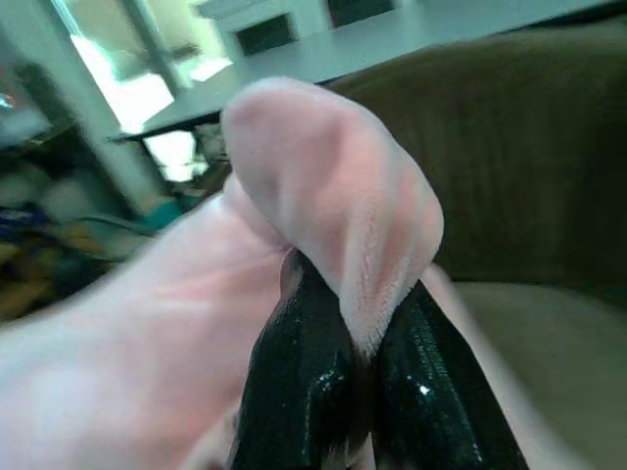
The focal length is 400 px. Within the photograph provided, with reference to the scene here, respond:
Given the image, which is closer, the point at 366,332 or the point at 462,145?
the point at 366,332

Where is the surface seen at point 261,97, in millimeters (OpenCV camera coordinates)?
(-10, -25, 73)

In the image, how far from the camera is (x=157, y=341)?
0.402ft

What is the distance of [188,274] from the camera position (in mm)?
129

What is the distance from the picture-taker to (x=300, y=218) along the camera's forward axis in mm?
72

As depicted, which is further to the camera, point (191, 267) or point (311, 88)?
point (191, 267)

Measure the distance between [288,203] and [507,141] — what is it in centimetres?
57.4

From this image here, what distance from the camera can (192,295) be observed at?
127mm

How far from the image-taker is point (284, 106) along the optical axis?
0.239 ft

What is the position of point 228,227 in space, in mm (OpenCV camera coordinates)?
(-26, -1, 124)

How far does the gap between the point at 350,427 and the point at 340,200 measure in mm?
36

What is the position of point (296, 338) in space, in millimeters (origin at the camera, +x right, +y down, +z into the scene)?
(-3, 16, 60)

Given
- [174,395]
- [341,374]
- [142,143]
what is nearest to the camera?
[341,374]

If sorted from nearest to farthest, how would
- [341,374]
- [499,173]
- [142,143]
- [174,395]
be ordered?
1. [341,374]
2. [174,395]
3. [499,173]
4. [142,143]

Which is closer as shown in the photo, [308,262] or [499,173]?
[308,262]

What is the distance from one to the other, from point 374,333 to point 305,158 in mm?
33

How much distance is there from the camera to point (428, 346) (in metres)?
0.060

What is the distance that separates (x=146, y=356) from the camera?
0.121m

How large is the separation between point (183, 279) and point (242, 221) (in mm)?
28

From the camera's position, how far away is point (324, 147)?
0.071 m

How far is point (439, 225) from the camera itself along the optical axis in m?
0.075

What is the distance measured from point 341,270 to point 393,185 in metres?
0.017
